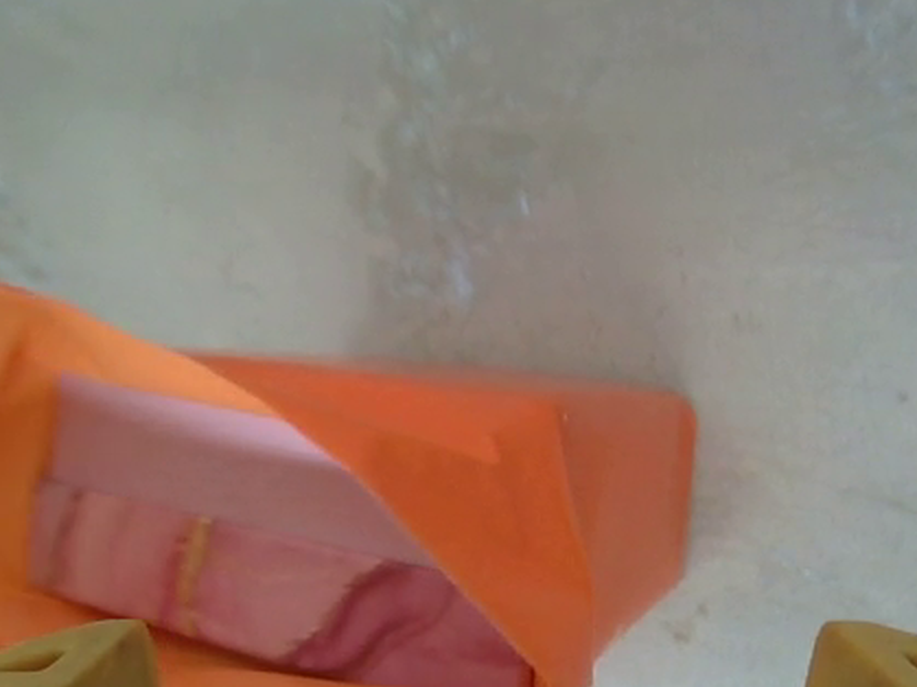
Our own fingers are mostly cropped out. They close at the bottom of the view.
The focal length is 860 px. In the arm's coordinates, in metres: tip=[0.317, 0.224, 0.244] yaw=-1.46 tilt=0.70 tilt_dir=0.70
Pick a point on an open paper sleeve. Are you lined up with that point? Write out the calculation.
Open paper sleeve: pixel (537, 478)
Going straight down, the gripper lands at: (766, 505)
Gap right in the image ≈ -0.021 m
Gap up in the image ≈ 0.016 m
Image right, in the arm's axes = (cos(yaw), sin(yaw)) = (cos(-1.46), sin(-1.46)) = (0.111, -0.994)
Image up, in the arm's axes = (-sin(yaw), cos(yaw)) = (0.994, 0.111)
Move = gap right * image right + gap up * image up = -0.021 * (0.111, -0.994) + 0.016 * (0.994, 0.111) = (0.014, 0.023) m
Goal = tip + move = (0.317, 0.224) + (0.014, 0.023) = (0.331, 0.247) m
Distance to move = sqrt(0.014^2 + 0.023^2) = 0.027 m
Lined up (within 0.02 m)? 0.027 >= 0.02, so no
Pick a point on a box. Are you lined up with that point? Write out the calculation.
Box: pixel (252, 543)
Going straight down, the gripper lands at: (766, 505)
Gap right in the image ≈ -0.100 m
Gap up in the image ≈ -0.002 m
Image right, in the arm's axes = (cos(yaw), sin(yaw)) = (cos(-1.46), sin(-1.46)) = (0.111, -0.994)
Image up, in the arm's axes = (-sin(yaw), cos(yaw)) = (0.994, 0.111)
Move = gap right * image right + gap up * image up = -0.100 * (0.111, -0.994) + (-0.002) * (0.994, 0.111) = (-0.013, 0.099) m
Goal = tip + move = (0.317, 0.224) + (-0.013, 0.099) = (0.304, 0.323) m
Distance to move = sqrt((-0.013)^2 + 0.099^2) = 0.100 m
Lined up (within 0.02 m)? 0.100 >= 0.02, so no
